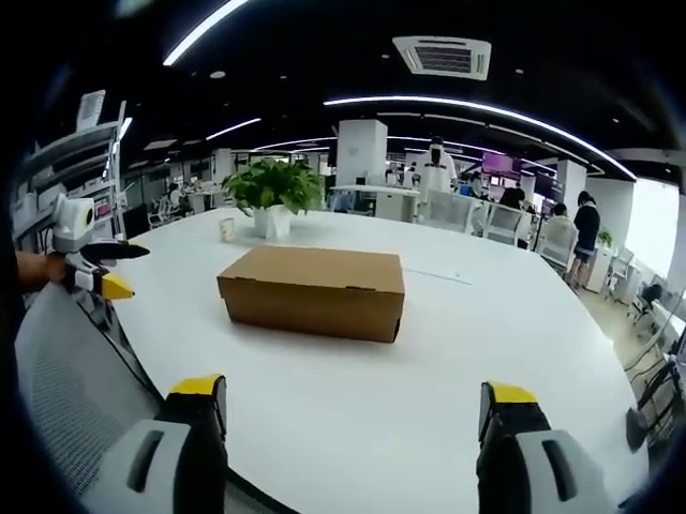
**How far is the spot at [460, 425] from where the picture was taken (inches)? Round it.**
About 8 in

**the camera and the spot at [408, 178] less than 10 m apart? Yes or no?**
Yes

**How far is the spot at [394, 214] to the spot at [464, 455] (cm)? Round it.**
About 333 cm

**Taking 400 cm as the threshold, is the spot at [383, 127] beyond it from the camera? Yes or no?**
Yes

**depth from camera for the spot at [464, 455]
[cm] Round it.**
About 16 cm

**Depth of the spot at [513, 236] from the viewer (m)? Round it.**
About 2.26 m

